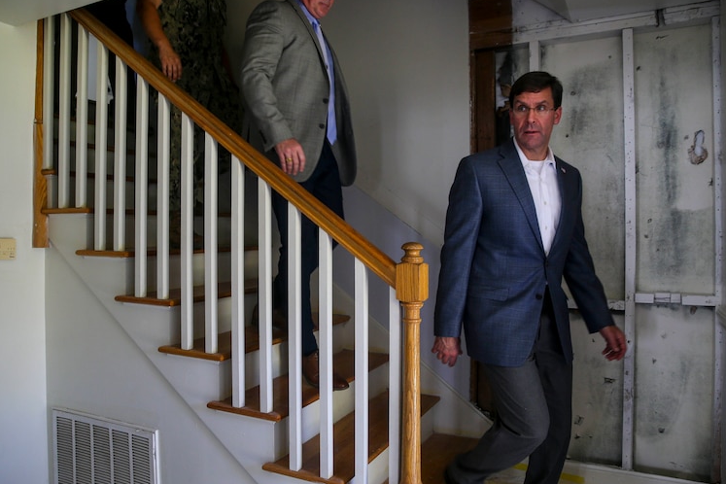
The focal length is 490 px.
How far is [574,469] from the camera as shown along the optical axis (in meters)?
2.27

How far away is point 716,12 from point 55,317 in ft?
9.97

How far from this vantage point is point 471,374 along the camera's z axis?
2.42 m

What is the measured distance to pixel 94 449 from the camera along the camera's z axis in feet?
6.72

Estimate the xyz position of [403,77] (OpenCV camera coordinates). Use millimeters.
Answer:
(212, -856, 2560)

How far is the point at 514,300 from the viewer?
1626mm

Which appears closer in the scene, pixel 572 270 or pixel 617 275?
pixel 572 270

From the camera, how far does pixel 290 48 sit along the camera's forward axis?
71.7 inches

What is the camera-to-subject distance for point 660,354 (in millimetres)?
2171

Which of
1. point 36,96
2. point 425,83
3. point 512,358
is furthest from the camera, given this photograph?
point 425,83

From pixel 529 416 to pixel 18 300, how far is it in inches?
80.3

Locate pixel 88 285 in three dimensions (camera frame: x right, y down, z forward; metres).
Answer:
(-1.11, 0.18, 2.01)

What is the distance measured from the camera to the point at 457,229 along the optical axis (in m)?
1.65

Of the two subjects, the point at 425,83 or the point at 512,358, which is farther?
the point at 425,83

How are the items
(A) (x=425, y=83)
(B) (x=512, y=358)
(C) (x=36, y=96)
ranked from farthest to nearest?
1. (A) (x=425, y=83)
2. (C) (x=36, y=96)
3. (B) (x=512, y=358)

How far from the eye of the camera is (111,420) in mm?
2017

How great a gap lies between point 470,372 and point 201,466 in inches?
50.4

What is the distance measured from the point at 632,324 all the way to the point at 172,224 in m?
2.19

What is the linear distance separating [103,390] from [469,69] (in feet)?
7.16

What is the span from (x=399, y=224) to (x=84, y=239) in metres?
1.43

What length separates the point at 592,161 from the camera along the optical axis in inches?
89.0

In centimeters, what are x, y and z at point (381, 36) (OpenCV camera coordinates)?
(10, -109, 260)

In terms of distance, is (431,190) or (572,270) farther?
(431,190)
